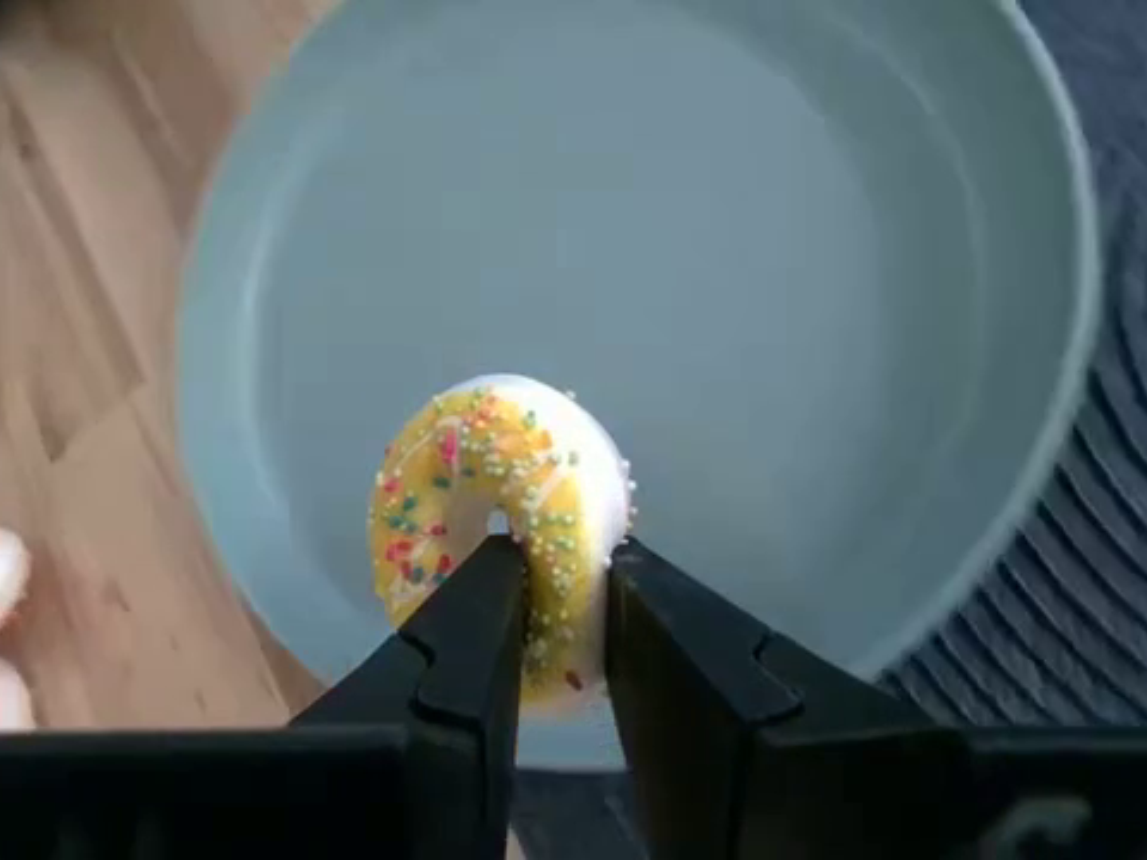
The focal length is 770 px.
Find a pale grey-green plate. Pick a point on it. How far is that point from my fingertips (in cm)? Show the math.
Where the fingertips would meet: at (564, 565), depth ≈ 10.9 cm
Pale grey-green plate: at (839, 311), depth ≈ 14.8 cm
Ahead = object depth - fingertip depth = 14.8 - 10.9 = 3.9 cm
Right of the fingertips ≈ 5.7 cm
Down from the fingertips ≈ -4.2 cm
Straight-line distance = √(ahead² + right² + down²) = √(3.9² + 5.7² + (-4.2)²) = 8.1 cm
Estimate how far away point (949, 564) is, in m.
0.134
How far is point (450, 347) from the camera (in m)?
0.180
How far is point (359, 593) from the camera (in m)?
0.180
